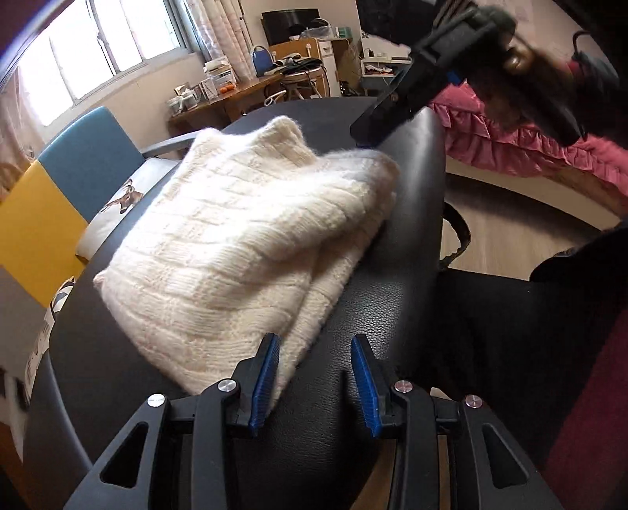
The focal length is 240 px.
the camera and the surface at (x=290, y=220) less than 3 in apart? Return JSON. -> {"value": false}
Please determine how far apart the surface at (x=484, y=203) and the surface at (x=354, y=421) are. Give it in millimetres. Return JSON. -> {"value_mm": 1218}
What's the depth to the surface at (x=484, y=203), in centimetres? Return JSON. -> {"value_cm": 92.6}
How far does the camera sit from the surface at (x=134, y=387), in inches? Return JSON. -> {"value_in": 6.9}
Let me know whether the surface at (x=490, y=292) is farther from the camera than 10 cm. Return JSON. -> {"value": true}
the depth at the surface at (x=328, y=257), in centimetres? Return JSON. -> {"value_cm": 16.6}
